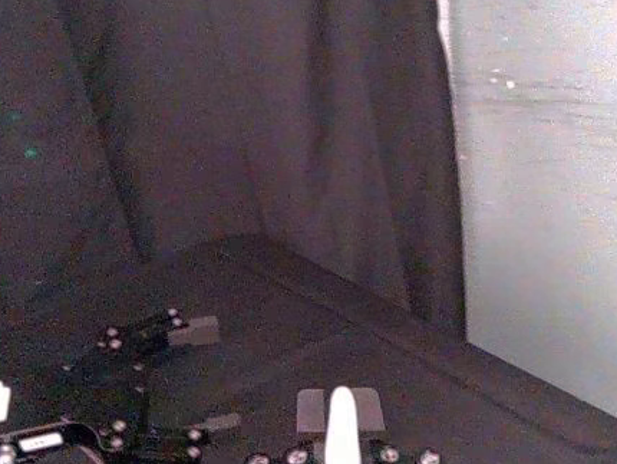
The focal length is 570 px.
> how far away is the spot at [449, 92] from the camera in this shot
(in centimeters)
80.7 centimeters
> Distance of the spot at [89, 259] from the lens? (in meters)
0.776 meters
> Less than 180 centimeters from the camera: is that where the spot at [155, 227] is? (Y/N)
Y
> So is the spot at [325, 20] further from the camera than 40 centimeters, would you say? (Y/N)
Y
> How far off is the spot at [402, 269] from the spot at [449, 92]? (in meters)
0.289 meters
